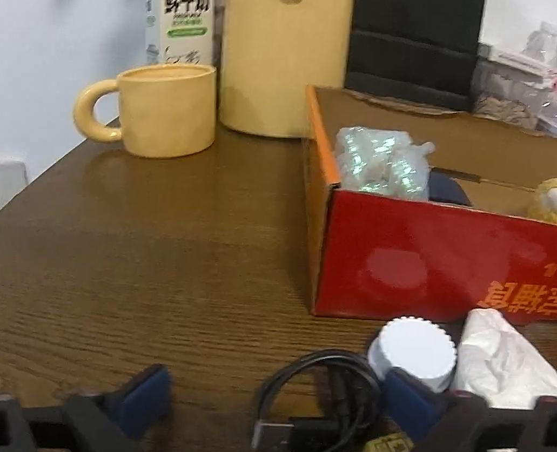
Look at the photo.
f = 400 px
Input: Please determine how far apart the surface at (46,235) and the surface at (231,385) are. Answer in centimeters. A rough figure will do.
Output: 18
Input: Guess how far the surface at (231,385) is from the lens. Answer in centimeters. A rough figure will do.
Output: 16
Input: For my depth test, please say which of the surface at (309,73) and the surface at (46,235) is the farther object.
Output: surface at (309,73)
